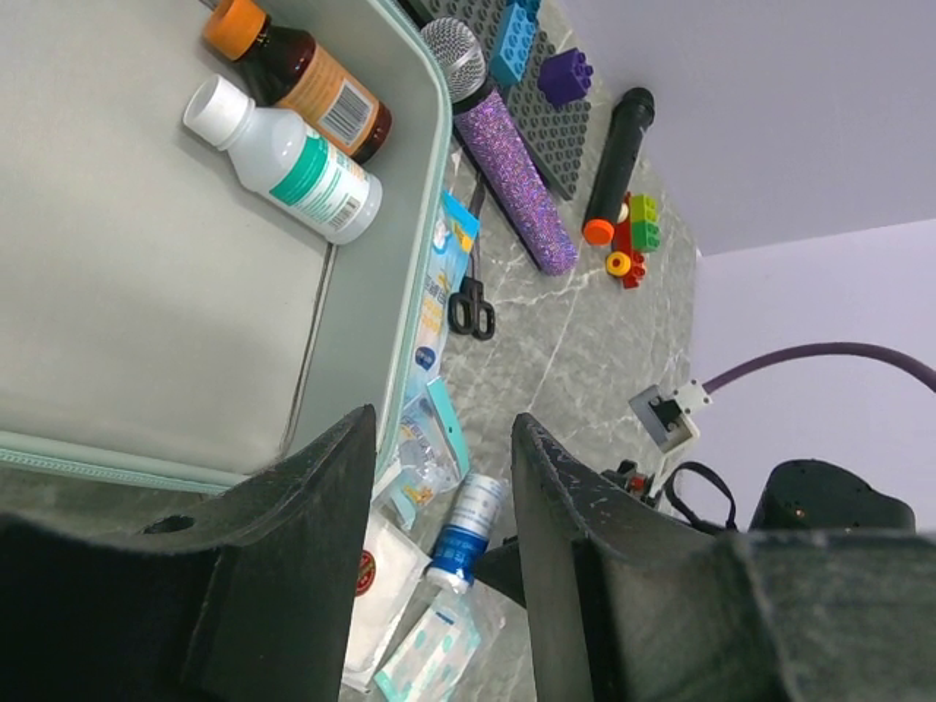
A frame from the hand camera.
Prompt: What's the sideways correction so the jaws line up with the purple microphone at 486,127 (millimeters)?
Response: Right 17mm

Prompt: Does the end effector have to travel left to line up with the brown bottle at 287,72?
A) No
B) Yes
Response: B

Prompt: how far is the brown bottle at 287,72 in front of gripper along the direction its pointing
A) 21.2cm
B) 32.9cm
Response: A

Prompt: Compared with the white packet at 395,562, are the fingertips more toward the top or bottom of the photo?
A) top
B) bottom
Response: A

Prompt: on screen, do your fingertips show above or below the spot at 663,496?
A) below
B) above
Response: B

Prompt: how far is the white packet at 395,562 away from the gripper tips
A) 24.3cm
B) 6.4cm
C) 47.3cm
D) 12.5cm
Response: A

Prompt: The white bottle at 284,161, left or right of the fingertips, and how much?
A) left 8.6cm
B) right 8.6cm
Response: A

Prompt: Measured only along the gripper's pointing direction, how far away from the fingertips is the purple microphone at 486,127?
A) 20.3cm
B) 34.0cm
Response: B

